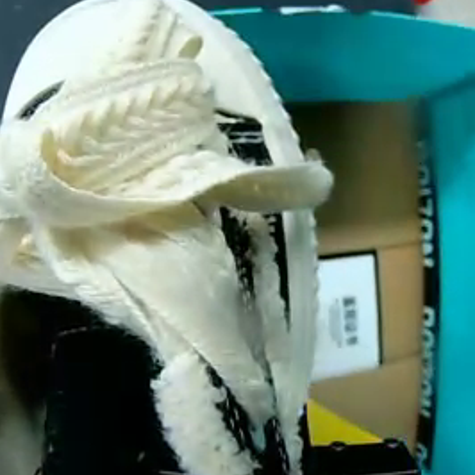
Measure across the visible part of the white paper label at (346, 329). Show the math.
Actual span ~ 11.1 cm
Edge pixels: (346, 256), (346, 374)
Apparent span = 374 - 256 = 118 px
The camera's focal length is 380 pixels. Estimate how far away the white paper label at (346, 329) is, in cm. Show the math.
Depth = focal length * actual span / apparent span = 380 * 11.1 / 118 = 35.7 cm
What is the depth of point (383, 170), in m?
0.33
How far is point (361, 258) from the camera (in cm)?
33.7
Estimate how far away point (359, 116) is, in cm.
32.0
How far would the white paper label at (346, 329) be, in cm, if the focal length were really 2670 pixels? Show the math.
Depth = focal length * actual span / apparent span = 2670 * 11.1 / 118 = 251.2 cm
